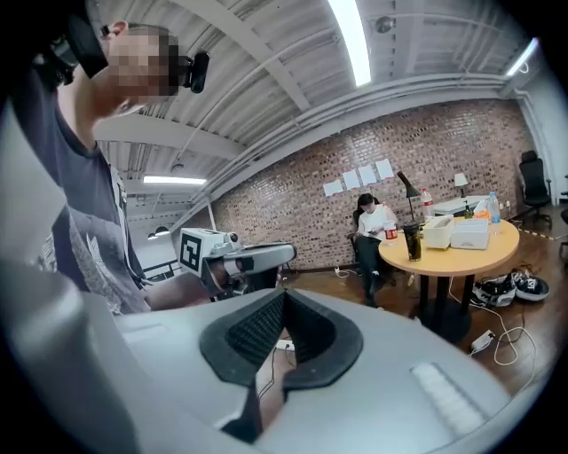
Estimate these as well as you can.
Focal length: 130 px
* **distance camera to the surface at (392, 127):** 5 feet
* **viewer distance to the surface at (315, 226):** 8 feet
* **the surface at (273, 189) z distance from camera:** 9 feet
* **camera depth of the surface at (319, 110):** 5 feet
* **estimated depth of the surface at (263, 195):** 9 feet
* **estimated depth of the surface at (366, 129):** 6 feet
